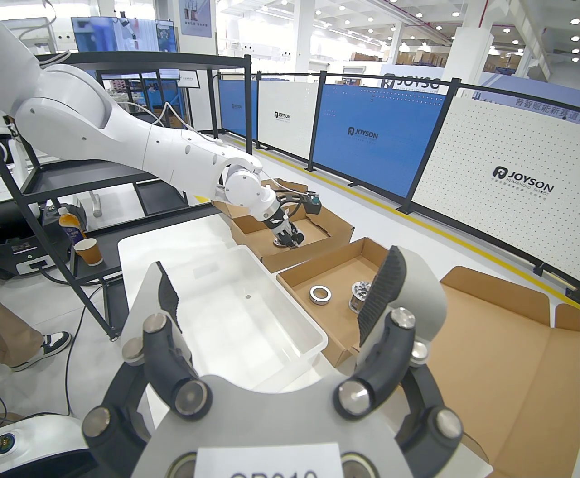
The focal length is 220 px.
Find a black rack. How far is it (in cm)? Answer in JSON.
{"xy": [67, 181], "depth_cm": 65.1}
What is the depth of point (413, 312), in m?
0.079
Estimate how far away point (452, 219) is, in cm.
171.3
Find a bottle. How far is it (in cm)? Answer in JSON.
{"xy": [69, 221], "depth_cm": 78.2}
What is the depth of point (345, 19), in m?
4.087
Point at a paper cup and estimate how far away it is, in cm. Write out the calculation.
Position in the image: (87, 248)
Opposite edges: (83, 239), (92, 265)
Apparent size = √((92 - 83)² + (265 - 239)²) = 28 px
True size ≈ 10.5 cm
Depth = focal length × true size / apparent size = 220 × 10.5 / 28 = 82.5 cm
